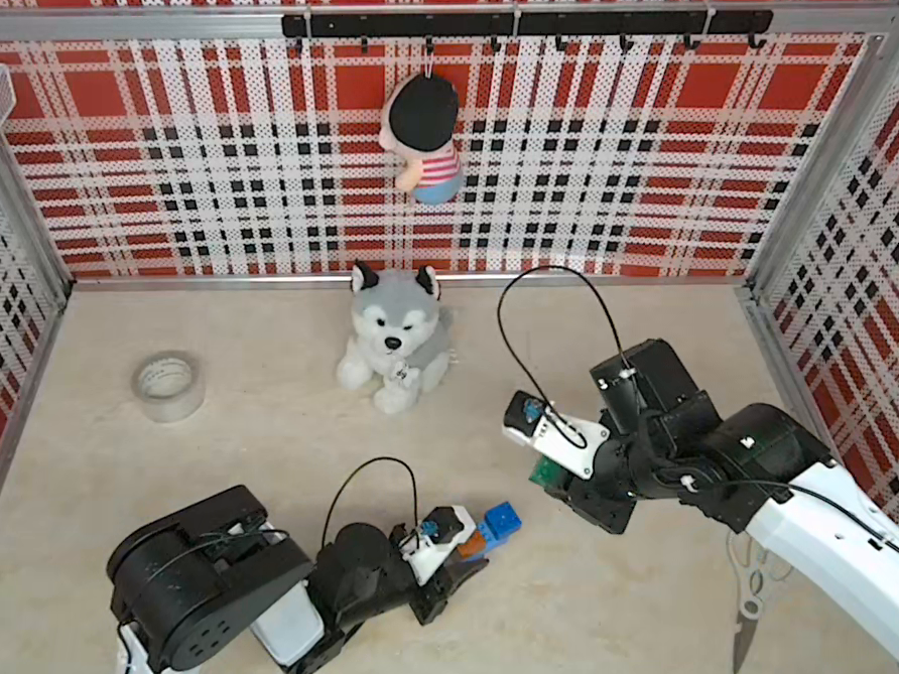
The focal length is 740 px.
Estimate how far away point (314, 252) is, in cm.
126.8
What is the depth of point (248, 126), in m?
1.06
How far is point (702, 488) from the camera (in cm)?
51.5
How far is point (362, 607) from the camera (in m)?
0.78
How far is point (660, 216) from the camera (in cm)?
120.2
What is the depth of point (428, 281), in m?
0.96
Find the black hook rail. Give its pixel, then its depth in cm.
(688, 24), 90.1 cm
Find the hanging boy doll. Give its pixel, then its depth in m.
(420, 117), 0.944 m
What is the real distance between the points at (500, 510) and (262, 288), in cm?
63.8
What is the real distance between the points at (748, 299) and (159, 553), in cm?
108.0
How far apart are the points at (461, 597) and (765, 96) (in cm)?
79.4
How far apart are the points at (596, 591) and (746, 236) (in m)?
0.67
